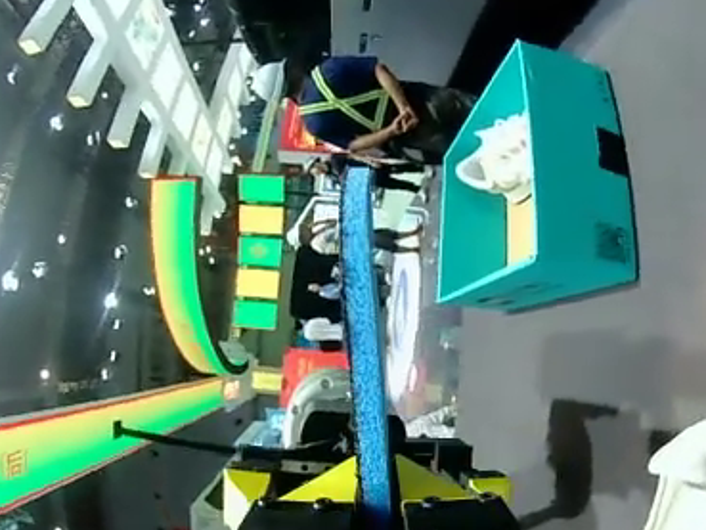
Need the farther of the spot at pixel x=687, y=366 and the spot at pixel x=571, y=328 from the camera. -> spot at pixel x=571, y=328
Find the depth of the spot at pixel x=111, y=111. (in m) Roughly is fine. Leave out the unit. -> 5.5
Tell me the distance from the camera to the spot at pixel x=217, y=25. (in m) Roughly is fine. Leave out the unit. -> 6.7
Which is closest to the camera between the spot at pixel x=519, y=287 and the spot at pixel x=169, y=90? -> spot at pixel x=519, y=287
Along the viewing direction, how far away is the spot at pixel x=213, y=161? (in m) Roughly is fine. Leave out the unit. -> 7.6
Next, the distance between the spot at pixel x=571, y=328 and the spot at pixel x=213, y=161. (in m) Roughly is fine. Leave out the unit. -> 8.0
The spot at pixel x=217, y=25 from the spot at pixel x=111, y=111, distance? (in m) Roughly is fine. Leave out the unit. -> 2.7
